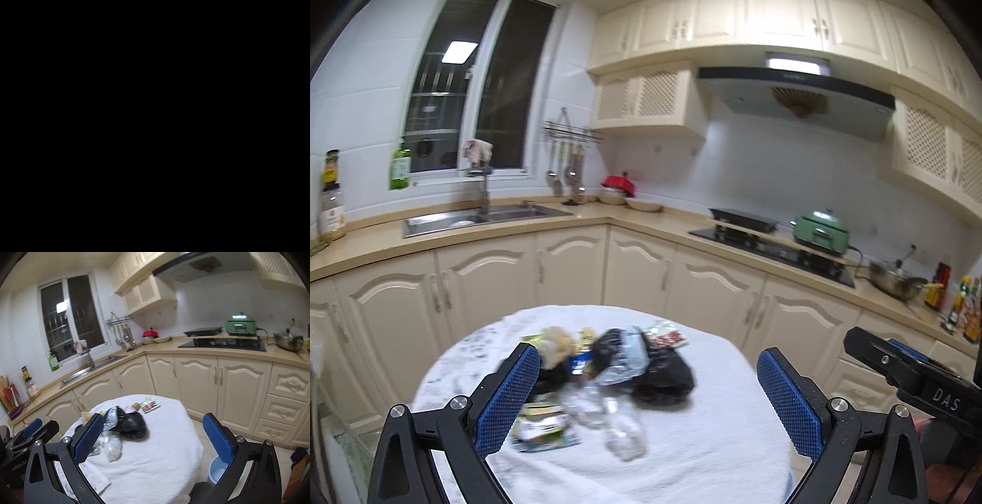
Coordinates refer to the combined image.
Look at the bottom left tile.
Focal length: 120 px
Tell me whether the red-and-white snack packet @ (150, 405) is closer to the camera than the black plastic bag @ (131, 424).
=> No
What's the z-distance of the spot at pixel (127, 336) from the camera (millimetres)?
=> 1735 millimetres
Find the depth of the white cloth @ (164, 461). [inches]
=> 10.0 inches
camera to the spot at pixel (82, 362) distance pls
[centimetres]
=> 136.7 centimetres
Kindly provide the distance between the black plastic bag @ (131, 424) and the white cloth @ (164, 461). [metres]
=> 0.144 metres
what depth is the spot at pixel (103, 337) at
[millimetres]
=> 1569 millimetres
